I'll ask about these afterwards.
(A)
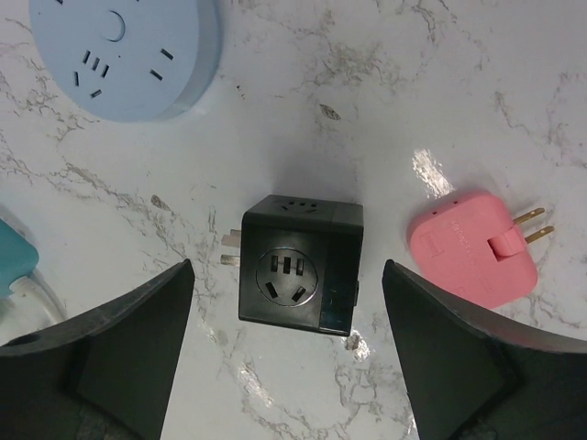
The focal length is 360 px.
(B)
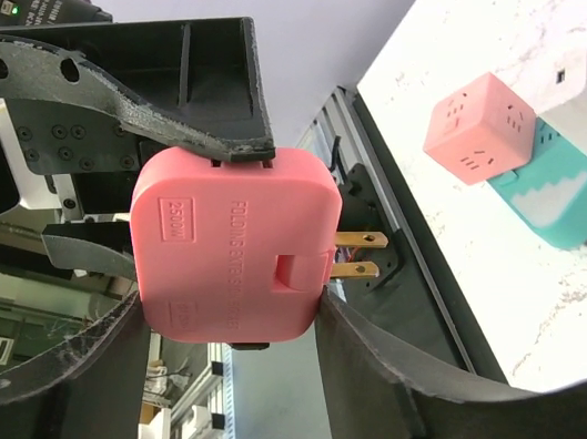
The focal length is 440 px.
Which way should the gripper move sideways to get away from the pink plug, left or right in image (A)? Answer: left
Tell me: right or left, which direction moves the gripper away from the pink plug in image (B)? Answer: left
